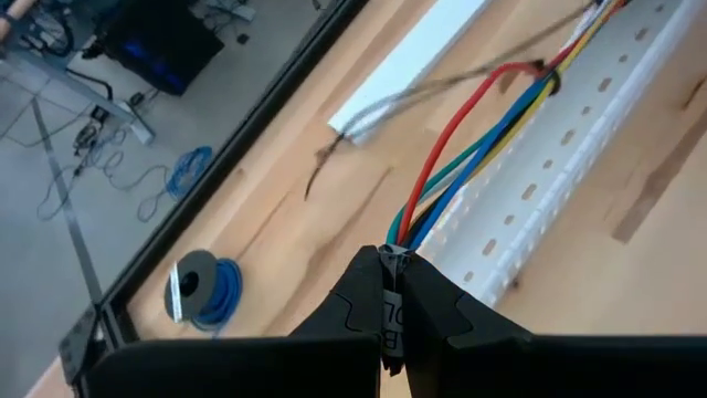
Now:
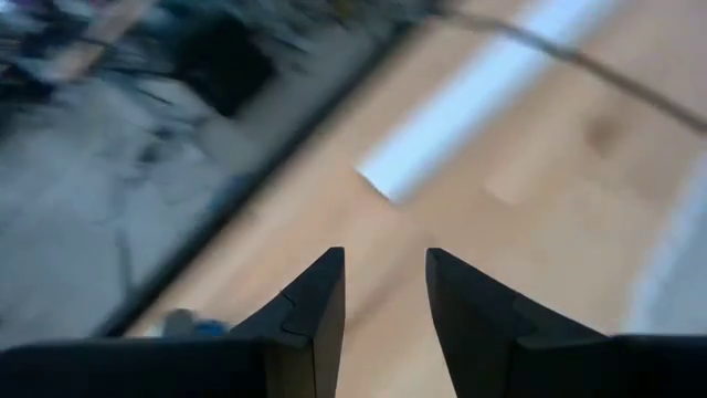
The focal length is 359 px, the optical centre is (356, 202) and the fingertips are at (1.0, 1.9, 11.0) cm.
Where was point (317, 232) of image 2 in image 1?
[300, 175]
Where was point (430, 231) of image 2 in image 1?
[390, 163]
